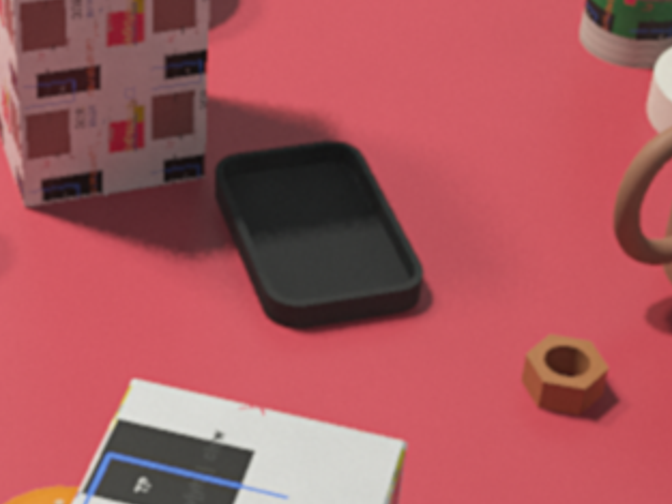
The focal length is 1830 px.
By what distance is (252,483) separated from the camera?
1.154 feet

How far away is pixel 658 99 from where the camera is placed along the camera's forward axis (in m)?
0.797

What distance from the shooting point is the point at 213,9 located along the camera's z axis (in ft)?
2.806

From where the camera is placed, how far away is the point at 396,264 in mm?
717

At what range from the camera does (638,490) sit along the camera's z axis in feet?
2.095

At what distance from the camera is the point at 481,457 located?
2.116 ft

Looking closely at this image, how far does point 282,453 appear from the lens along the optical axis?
35.8 centimetres

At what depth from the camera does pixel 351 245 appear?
2.377ft
